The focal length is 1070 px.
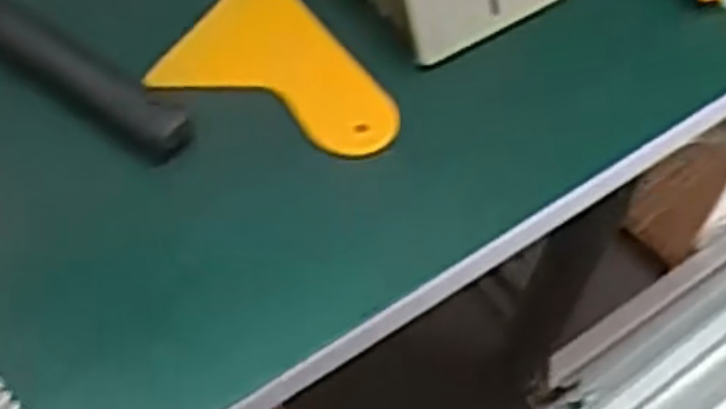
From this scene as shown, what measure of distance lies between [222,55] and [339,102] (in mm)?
54

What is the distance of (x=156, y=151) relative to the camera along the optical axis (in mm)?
420

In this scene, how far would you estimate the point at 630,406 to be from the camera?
1.789 feet

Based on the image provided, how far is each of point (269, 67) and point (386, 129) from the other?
5.6cm

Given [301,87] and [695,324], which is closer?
[301,87]

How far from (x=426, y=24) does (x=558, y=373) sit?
202mm

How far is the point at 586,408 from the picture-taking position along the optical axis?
54.8 centimetres

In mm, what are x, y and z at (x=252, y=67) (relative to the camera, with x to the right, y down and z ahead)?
(-46, -58, 449)

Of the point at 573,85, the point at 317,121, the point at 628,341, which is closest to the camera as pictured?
the point at 317,121

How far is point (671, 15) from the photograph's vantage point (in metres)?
0.526

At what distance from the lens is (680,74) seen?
1.716 ft

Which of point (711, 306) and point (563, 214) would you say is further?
point (711, 306)

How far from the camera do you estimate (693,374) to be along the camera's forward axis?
56.5 cm

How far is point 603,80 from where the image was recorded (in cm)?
51.9

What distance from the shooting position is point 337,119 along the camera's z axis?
1.442 ft

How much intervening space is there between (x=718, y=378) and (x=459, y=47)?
235mm

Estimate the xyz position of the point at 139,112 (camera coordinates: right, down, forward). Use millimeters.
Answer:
(-90, -37, 426)

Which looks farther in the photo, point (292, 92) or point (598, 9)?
point (598, 9)

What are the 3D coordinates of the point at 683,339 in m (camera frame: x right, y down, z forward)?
(0.169, 0.071, 0.575)

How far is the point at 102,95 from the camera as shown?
42.6cm

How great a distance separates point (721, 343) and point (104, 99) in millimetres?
350

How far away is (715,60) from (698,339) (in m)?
0.151

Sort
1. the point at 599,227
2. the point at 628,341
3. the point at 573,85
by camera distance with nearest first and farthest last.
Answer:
the point at 573,85 → the point at 628,341 → the point at 599,227
